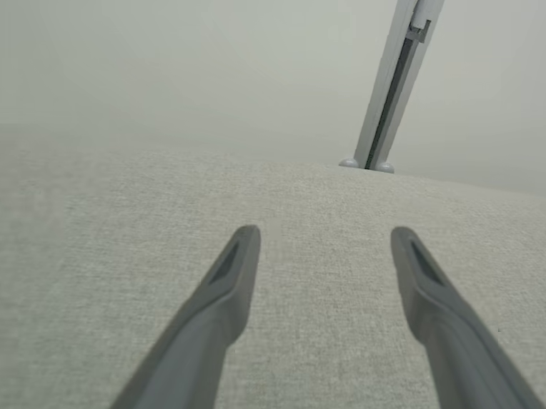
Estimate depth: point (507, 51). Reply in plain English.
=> From the lens, point (507, 51) is about 553mm away.
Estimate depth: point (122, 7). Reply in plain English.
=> From the lens, point (122, 7) is about 551mm away.
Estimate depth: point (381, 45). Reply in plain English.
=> From the lens, point (381, 45) is about 558mm away.
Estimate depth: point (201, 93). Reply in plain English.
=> From the lens, point (201, 93) is about 618mm away.
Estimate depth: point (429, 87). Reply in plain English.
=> From the lens, point (429, 87) is about 599mm away.
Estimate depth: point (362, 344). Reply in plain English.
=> From the lens, point (362, 344) is about 174mm away.
